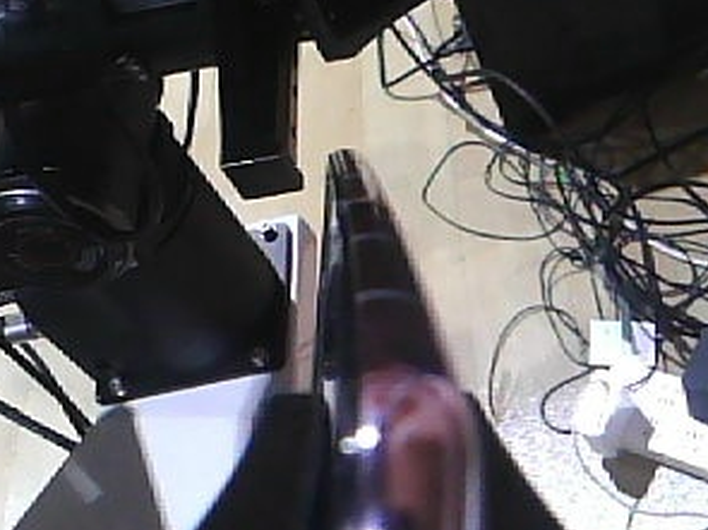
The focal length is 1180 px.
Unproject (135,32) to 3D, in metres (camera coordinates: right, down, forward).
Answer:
(-0.066, -0.070, 0.353)

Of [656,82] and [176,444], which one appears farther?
[656,82]

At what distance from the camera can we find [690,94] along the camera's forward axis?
4.856 ft

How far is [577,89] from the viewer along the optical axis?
1471 millimetres

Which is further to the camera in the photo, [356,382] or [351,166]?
[351,166]

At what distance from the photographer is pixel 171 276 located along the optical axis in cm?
53.2

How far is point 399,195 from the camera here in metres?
1.571

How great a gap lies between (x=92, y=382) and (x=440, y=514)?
508 millimetres

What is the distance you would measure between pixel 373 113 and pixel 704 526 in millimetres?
742

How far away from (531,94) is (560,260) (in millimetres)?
214

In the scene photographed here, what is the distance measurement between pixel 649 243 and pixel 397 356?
1325mm

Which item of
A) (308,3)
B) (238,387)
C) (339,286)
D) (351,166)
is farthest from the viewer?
(238,387)

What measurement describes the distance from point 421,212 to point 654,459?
45.9cm

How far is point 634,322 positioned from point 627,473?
174 millimetres

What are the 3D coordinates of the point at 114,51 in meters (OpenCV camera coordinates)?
(-0.074, -0.065, 0.360)

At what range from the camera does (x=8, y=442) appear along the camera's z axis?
157.0cm

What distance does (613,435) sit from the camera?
4.150ft

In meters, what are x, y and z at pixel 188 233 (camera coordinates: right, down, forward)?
(-0.076, -0.014, 0.541)

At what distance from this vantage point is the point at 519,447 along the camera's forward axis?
51.52 inches

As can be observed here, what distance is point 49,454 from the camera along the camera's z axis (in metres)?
1.533

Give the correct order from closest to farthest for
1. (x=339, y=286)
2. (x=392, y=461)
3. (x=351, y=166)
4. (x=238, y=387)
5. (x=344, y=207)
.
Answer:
(x=392, y=461), (x=339, y=286), (x=344, y=207), (x=351, y=166), (x=238, y=387)

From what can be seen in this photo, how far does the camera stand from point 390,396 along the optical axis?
103 millimetres

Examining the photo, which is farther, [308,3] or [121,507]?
[121,507]
